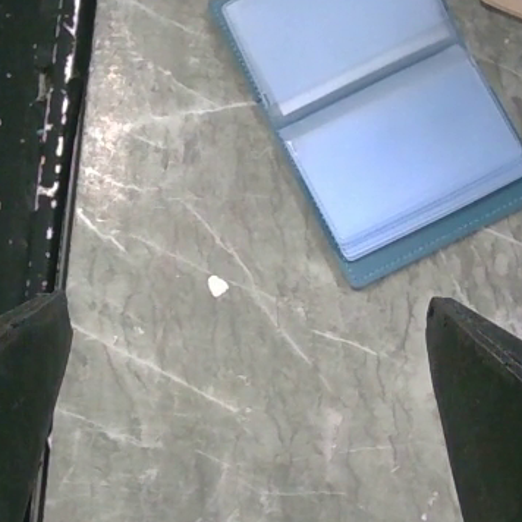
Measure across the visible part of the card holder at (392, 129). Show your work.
True size ≈ 10.1 cm
Edge pixels: (267, 120), (455, 25)
Size in the image = √((455 - 267)² + (120 - 25)²) = 211 px
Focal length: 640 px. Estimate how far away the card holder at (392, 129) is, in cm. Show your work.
Depth = focal length × true size / size in the image = 640 × 10.1 / 211 = 30.6 cm
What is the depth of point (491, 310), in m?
0.296
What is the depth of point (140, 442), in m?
0.295
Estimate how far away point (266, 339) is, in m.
0.298
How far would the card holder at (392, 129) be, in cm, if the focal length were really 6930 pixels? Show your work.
Depth = focal length × true size / size in the image = 6930 × 10.1 / 211 = 331.7 cm
